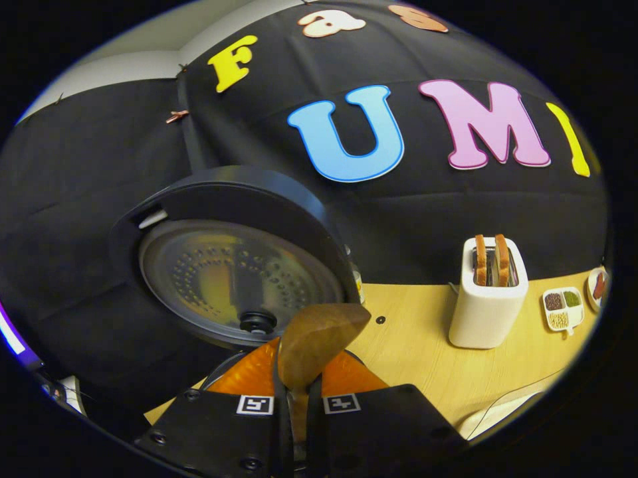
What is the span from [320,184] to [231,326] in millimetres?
510

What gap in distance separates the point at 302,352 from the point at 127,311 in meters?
1.034

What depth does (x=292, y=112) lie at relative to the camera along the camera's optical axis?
53.7cm

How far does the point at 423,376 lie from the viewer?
28.1 cm

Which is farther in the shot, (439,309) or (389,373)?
(439,309)

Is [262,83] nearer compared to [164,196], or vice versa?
[164,196]

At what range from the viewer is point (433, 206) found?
0.531 metres

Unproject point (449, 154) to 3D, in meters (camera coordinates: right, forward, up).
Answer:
(0.357, 0.449, 0.255)

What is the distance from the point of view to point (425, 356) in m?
0.330

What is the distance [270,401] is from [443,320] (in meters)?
0.480

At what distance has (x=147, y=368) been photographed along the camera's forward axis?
554 mm

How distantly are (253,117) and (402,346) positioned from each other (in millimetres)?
834

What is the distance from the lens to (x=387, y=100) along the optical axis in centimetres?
45.3

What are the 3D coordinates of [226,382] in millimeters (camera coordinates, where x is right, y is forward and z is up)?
(-40, 70, -75)

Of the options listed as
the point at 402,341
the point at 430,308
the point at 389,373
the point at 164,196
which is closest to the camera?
the point at 164,196

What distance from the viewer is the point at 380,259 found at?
0.653 m

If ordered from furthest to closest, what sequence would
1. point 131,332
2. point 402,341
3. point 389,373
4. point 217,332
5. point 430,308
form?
point 131,332, point 430,308, point 402,341, point 389,373, point 217,332

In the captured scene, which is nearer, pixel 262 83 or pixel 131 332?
pixel 262 83

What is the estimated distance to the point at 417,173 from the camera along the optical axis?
1.687 ft

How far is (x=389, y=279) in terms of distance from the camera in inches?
26.27

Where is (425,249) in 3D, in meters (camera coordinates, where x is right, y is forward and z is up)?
(0.328, 0.597, -0.033)

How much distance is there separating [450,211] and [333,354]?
0.580 m

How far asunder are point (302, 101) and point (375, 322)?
0.723m
